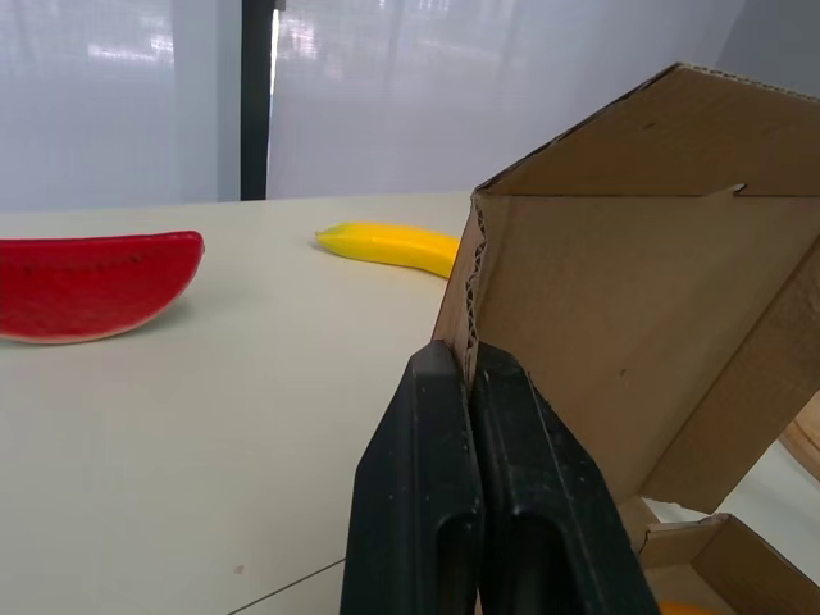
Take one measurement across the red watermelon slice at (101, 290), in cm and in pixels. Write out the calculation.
True size ≈ 6.2 cm
Edges: (99, 237), (103, 337)
Size in pixels = sqrt((103 - 99)^2 + (337 - 237)^2) = 100 px
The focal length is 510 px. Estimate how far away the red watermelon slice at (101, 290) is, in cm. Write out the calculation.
Depth = focal length * true size / size in pixels = 510 * 6.2 / 100 = 31.6 cm
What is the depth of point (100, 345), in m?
0.307
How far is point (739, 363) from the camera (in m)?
0.232
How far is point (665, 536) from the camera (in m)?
0.234
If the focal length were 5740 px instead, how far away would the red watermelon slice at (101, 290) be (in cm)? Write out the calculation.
Depth = focal length * true size / size in pixels = 5740 * 6.2 / 100 = 355.9 cm
